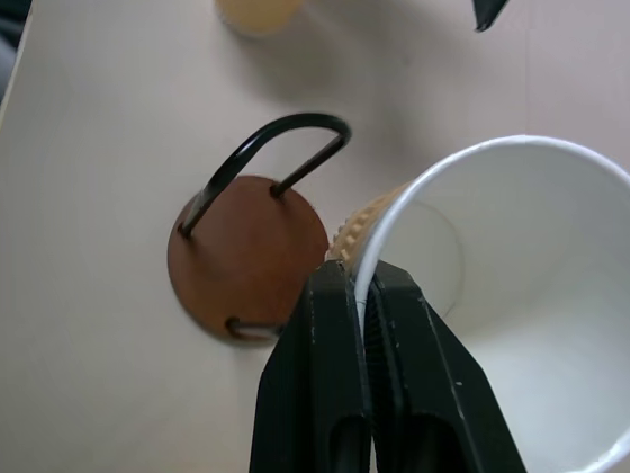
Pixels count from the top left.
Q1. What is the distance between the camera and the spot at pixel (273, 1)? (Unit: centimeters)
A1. around 26 cm

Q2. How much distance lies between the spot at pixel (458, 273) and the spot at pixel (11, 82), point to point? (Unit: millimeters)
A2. around 261 mm

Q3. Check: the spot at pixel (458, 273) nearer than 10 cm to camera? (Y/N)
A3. N

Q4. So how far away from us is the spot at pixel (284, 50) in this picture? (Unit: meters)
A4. around 0.32 m

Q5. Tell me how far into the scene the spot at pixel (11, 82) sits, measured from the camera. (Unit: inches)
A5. around 10 in

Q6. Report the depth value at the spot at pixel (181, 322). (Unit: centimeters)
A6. around 27 cm

